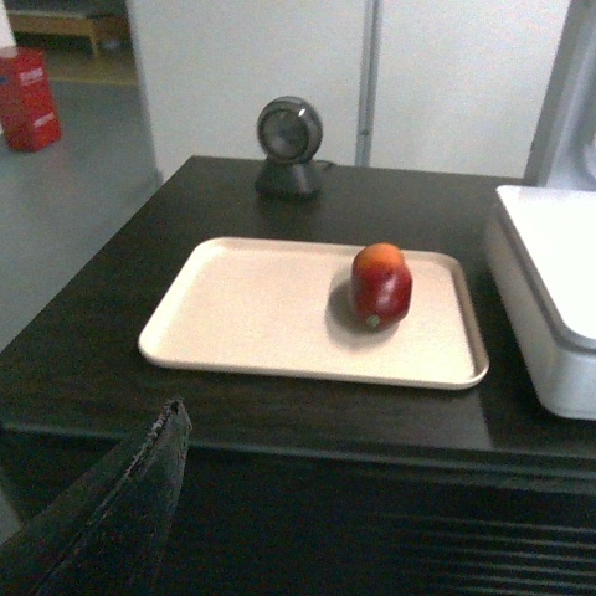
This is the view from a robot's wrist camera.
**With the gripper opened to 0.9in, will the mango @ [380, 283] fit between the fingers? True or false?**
false

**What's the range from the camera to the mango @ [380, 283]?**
0.446m

